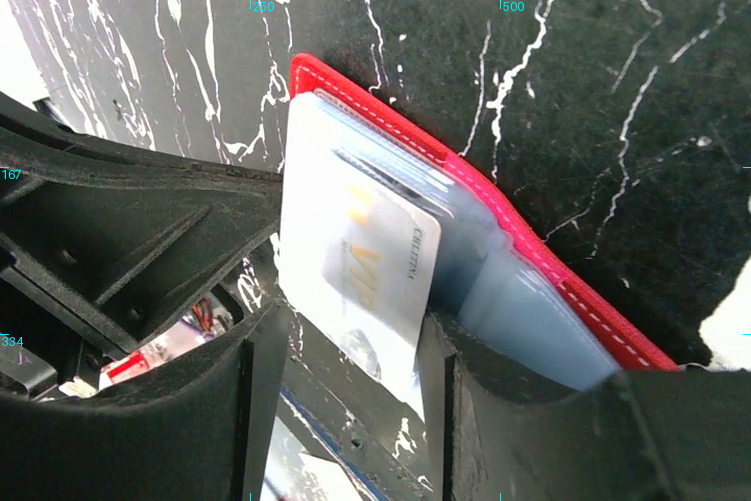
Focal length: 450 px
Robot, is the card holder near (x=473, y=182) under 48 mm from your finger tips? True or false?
false
